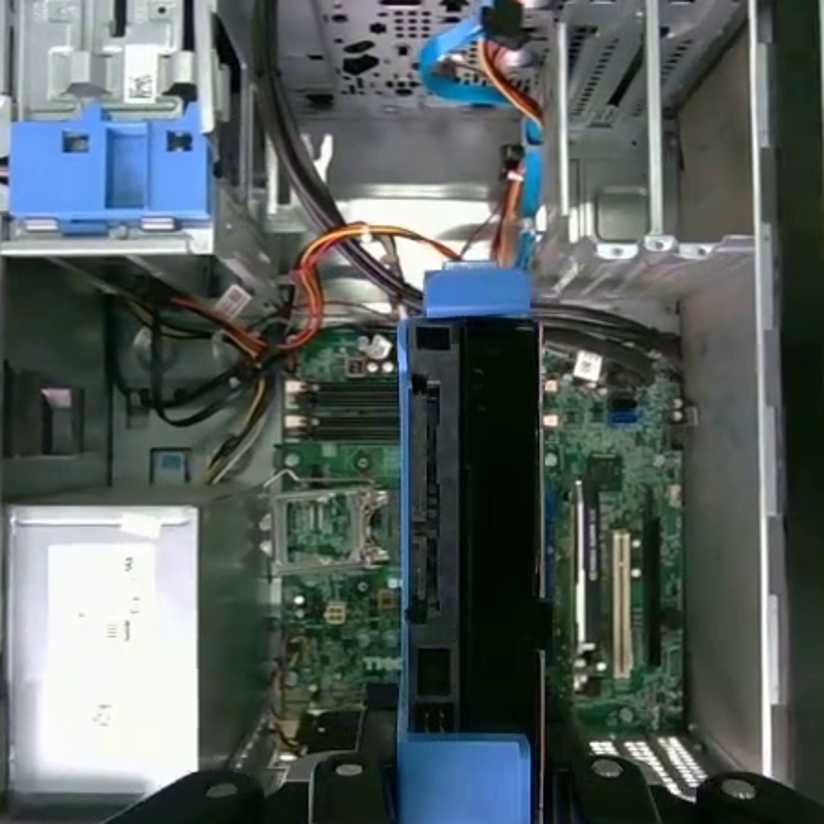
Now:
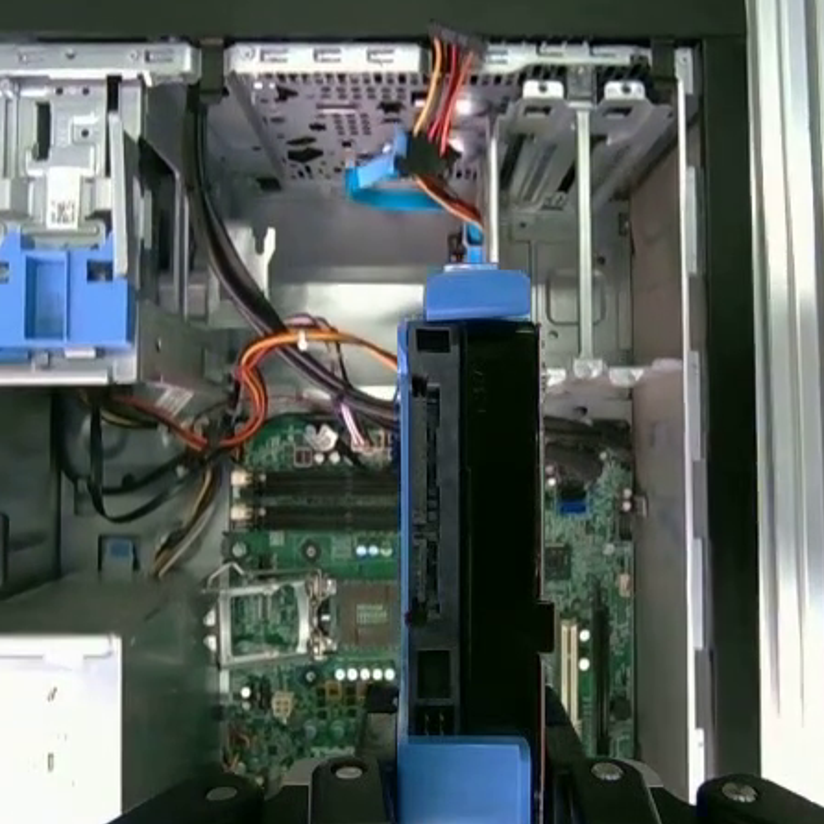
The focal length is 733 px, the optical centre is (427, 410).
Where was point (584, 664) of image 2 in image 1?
[636, 572]
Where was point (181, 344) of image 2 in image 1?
[248, 234]
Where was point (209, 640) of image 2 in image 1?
[265, 545]
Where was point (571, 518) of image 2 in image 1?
[621, 429]
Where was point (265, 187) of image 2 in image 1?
[315, 104]
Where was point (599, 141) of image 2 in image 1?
[663, 33]
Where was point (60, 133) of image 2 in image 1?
[136, 11]
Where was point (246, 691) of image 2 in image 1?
[299, 600]
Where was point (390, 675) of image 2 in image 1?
hidden
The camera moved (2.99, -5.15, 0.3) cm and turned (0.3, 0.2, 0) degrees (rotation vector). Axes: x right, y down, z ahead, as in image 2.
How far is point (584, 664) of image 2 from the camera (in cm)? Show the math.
In image 1: (636, 572)
Lens distortion: small
Corrected for the turn = (636, 572) rotated by (-0.3, -0.2, 0) degrees = (633, 576)
Shift in y = 576 − 664 = -88 px
Pixels from centre = 576 − 410 = 166 px
Depth = (focal length × move down − pixels from centre × move ahead) ÷ shift = (733 × (-5.15) − 166 × 0.3) ÷ (-88) = (-3774.95 − 49.8) ÷ (-88) = -3824.75 ÷ (-88) = 43.5 cm
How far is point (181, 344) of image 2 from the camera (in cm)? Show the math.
In image 1: (248, 234)
Lens distortion: small
Corrected for the turn = (248, 234) rotated by (-0.3, -0.2, 0) degrees = (246, 238)
Shift in y = 238 − 344 = -106 px
Pixels from centre = 238 − 410 = -172 px
Depth = (focal length × move down − pixels from centre × move ahead) ÷ shift = (733 × (-5.15) − (-172) × 0.3) ÷ (-106) = (-3774.95 − (-51.6)) ÷ (-106) = -3723.35 ÷ (-106) = 35.1 cm
